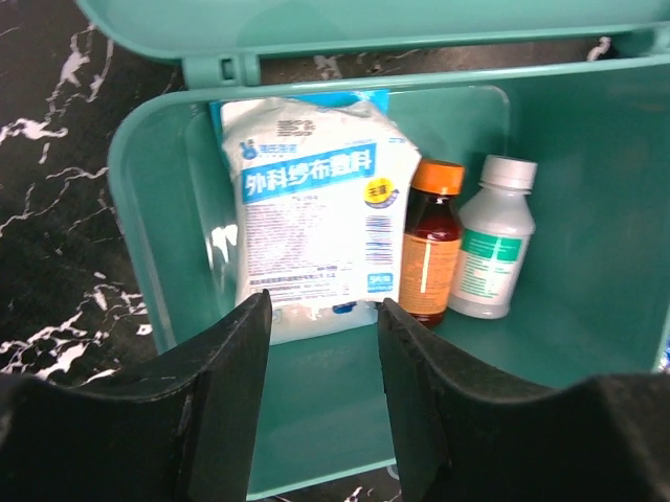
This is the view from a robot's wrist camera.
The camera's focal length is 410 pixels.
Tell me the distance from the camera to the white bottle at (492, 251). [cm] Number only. 24.5
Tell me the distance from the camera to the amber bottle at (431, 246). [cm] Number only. 23.4
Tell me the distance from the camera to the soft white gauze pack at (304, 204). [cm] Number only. 21.1
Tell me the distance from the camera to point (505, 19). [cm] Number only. 13.0
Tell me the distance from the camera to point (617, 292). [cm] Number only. 20.4
